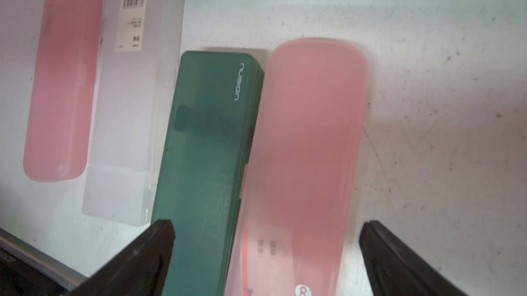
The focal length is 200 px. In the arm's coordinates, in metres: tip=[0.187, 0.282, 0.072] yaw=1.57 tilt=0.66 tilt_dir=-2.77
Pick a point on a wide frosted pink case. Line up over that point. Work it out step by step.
Wide frosted pink case: pixel (300, 169)
Going straight down, the gripper lands at: (292, 206)
Gap right in the picture ≈ 0.006 m
Gap up in the picture ≈ 0.025 m
Picture right, in the arm's axes = (cos(yaw), sin(yaw)) = (cos(1.57), sin(1.57)) = (0.001, 1.000)
Picture up, in the arm's axes = (-sin(yaw), cos(yaw)) = (-1.000, 0.001)
Move = gap right × picture right + gap up × picture up = 0.006 × (0.001, 1.000) + 0.025 × (-1.000, 0.001) = (-0.025, 0.006) m
New position = tip + move = (0.187, 0.282) + (-0.025, 0.006) = (0.162, 0.288) m
Distance to move = √((-0.025)² + 0.006²) = 0.026 m
Already lined up (within 0.02 m)? 0.026 ≥ 0.02, so no
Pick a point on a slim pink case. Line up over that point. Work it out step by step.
Slim pink case: pixel (55, 155)
Going straight down, the gripper lands at: (292, 206)
Gap right in the picture ≈ -0.256 m
Gap up in the picture ≈ 0.029 m
Picture right, in the arm's axes = (cos(yaw), sin(yaw)) = (cos(1.57), sin(1.57)) = (0.001, 1.000)
Picture up, in the arm's axes = (-sin(yaw), cos(yaw)) = (-1.000, 0.001)
Move = gap right × picture right + gap up × picture up = -0.256 × (0.001, 1.000) + 0.029 × (-1.000, 0.001) = (-0.029, -0.256) m
New position = tip + move = (0.187, 0.282) + (-0.029, -0.256) = (0.158, 0.026) m
Distance to move = √((-0.029)² + (-0.256)²) = 0.258 m
Already lined up (within 0.02 m)? 0.258 ≥ 0.02, so no
